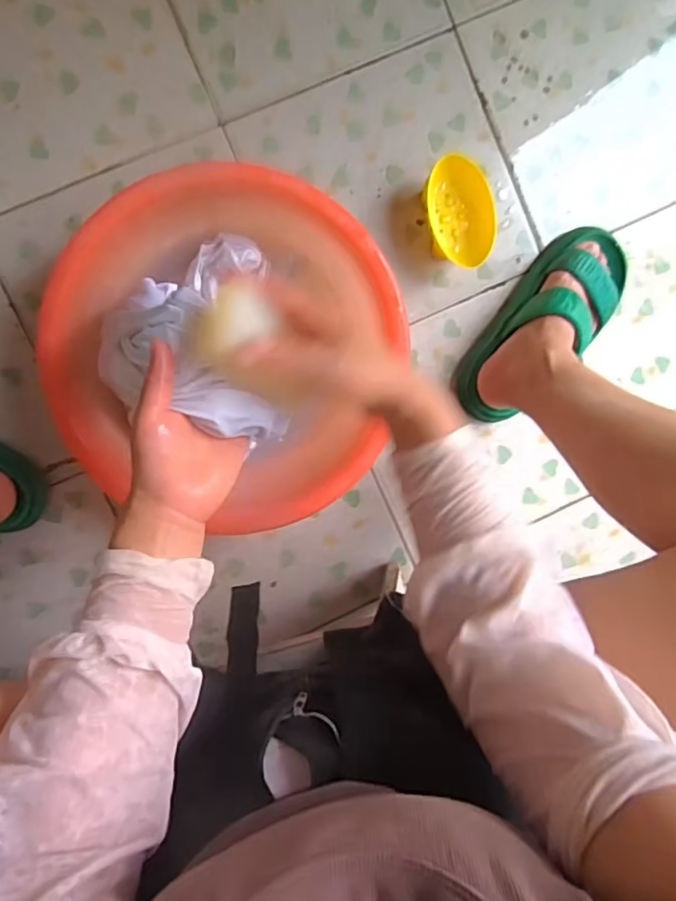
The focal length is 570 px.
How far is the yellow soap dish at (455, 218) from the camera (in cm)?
66.9
